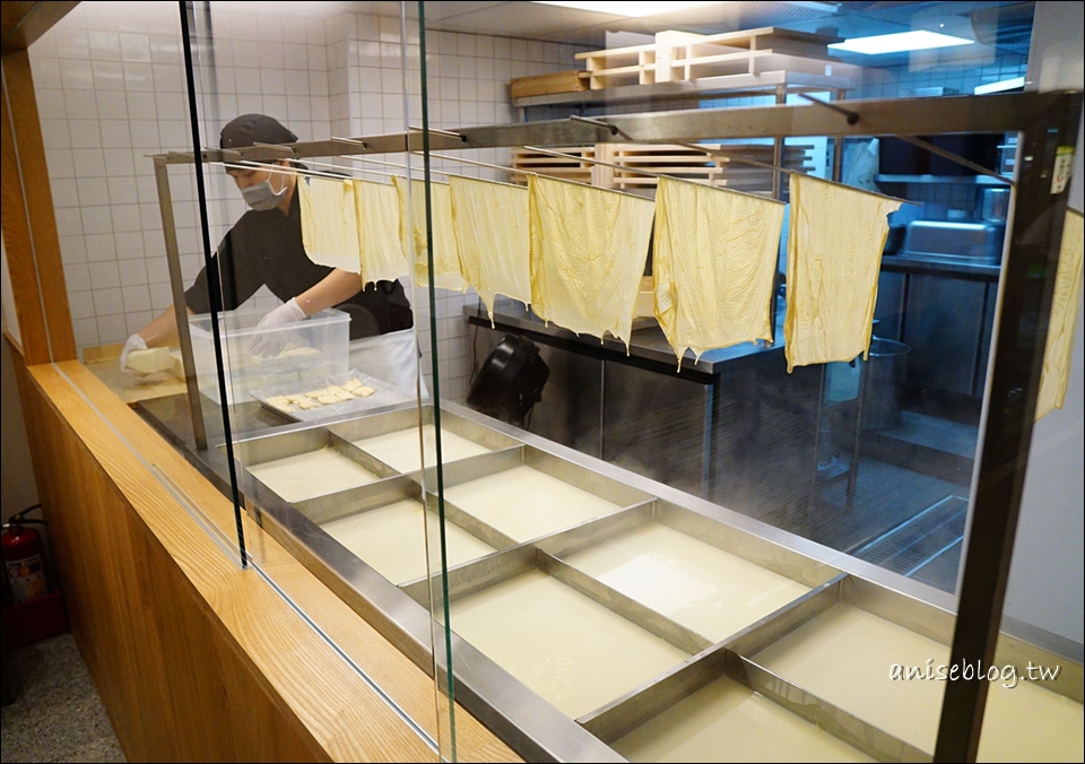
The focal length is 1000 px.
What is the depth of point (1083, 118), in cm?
128.5
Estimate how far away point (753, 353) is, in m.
1.79
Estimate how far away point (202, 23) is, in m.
2.78
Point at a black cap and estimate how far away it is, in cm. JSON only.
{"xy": [254, 131], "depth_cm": 290.1}
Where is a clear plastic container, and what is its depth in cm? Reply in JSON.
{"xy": [268, 352], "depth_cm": 312.6}
